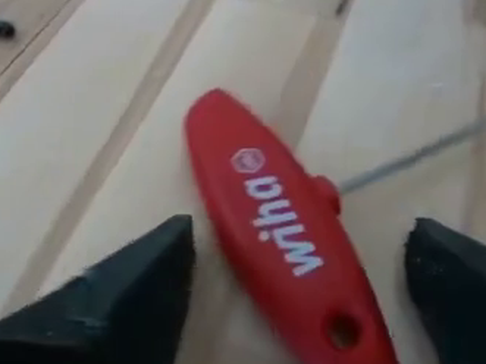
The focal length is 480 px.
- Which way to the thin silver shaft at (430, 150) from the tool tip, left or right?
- right
